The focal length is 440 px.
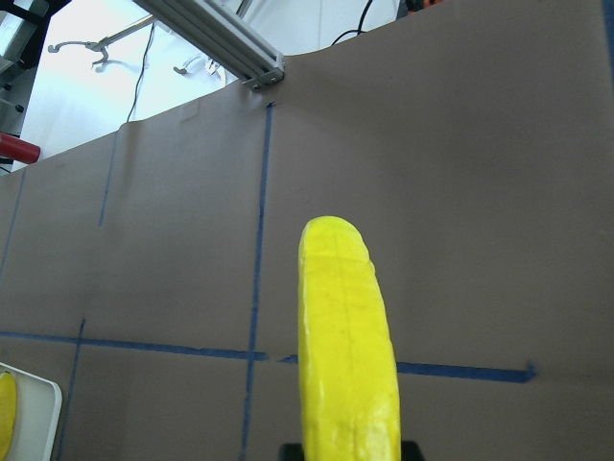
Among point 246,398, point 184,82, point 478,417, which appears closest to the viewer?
point 478,417

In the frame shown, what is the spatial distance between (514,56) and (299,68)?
279 millimetres

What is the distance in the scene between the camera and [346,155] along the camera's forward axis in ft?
1.721

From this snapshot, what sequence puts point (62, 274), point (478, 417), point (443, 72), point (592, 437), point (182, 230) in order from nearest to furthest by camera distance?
point (592, 437) < point (478, 417) < point (443, 72) < point (182, 230) < point (62, 274)

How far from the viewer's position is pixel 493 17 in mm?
459

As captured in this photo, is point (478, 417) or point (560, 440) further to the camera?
point (478, 417)

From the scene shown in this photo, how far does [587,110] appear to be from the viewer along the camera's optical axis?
38.5 centimetres

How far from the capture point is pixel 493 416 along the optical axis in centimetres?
36.8

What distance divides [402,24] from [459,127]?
0.163 metres

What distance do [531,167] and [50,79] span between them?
1518 mm

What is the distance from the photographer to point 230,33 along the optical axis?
54.0 cm

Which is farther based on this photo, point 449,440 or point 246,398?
point 246,398

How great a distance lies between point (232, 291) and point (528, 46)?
43.2 cm

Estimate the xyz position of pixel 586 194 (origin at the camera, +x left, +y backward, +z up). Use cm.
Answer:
(-23.2, -36.9, 2.9)

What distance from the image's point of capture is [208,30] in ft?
1.754

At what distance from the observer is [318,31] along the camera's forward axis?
0.788 meters

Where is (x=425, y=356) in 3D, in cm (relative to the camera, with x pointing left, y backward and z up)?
(-10.9, -41.3, -11.9)

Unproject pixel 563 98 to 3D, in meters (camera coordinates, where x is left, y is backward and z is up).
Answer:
(-0.230, -0.399, 0.118)

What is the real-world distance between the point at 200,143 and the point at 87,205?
316mm

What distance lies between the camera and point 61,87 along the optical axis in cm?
135.2

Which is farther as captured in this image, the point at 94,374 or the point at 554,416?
the point at 94,374

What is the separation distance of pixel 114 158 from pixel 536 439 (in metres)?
0.797

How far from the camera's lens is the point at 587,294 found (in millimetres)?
351
